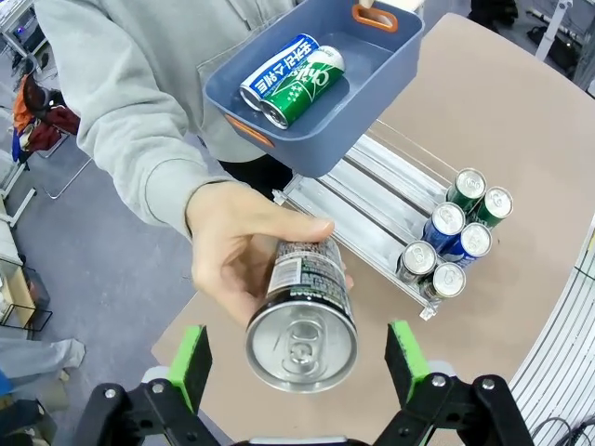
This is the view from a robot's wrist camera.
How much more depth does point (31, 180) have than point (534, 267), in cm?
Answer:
155.9 centimetres.
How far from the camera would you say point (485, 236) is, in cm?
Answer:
45.3 centimetres.
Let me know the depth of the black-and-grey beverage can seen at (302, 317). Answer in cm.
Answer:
17.5 centimetres.
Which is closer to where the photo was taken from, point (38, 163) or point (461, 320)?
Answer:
Point (461, 320).
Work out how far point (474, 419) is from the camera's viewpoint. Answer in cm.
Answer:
8.4 centimetres.
